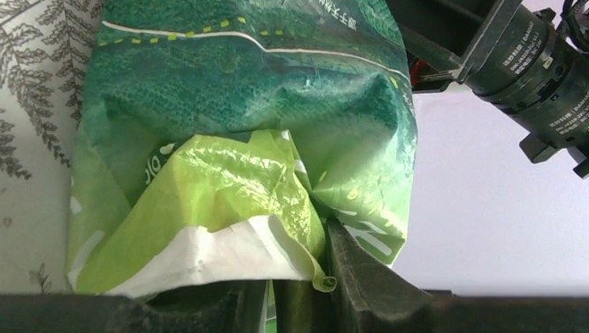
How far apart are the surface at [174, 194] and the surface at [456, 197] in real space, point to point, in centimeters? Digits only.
67.1
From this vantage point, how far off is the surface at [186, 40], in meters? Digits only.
0.098
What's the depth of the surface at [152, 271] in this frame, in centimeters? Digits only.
7.7
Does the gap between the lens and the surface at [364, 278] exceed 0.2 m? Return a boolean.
False
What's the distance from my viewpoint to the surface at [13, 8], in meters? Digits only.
0.092
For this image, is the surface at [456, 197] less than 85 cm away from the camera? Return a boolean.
True
